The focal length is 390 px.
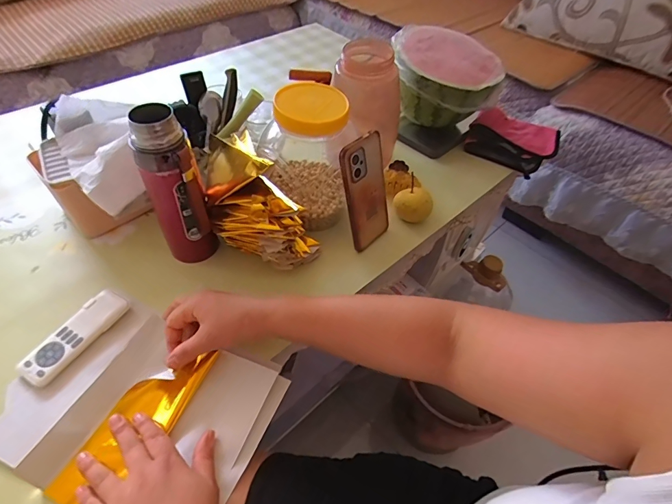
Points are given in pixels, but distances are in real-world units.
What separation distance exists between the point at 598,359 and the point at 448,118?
1.823ft

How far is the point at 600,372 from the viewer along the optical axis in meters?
0.26

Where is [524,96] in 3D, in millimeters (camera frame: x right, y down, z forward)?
(551, -457, 1133)

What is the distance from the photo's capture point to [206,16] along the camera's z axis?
133.9 centimetres

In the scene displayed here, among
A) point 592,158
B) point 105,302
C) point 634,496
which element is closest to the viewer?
point 634,496

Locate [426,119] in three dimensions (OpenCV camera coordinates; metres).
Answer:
(0.171, -0.252, 0.735)

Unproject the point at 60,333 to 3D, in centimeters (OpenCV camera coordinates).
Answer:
(-33.0, 9.7, 46.3)

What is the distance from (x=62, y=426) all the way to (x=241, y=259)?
27.9 centimetres

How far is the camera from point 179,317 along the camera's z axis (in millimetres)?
435

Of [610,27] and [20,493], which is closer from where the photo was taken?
[20,493]

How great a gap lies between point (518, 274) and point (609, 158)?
45.1cm

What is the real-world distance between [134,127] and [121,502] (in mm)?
355

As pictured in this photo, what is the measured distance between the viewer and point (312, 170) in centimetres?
61.5

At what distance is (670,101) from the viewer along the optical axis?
1061 mm

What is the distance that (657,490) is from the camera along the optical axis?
0.688ft

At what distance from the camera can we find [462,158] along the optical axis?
744 mm

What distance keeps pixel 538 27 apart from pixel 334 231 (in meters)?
1.22

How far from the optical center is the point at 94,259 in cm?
55.4

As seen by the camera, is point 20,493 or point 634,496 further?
point 20,493

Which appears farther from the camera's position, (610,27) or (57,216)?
(610,27)

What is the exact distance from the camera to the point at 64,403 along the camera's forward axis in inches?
16.55

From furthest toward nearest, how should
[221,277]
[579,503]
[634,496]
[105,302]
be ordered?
1. [221,277]
2. [105,302]
3. [579,503]
4. [634,496]

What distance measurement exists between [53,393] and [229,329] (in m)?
0.21
